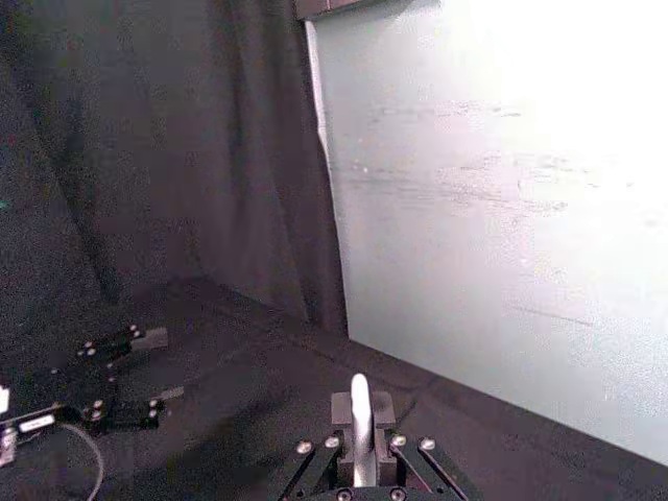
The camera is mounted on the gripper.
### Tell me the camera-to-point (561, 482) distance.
35 cm.

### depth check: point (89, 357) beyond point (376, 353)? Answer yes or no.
No.

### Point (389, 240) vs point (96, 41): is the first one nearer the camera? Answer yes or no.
No.

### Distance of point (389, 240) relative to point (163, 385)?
52 cm.

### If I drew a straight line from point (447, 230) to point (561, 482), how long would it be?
48 cm.

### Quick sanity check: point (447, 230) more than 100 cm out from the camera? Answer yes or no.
No.

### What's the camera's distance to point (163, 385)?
54 cm.

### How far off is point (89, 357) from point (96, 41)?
56 cm.

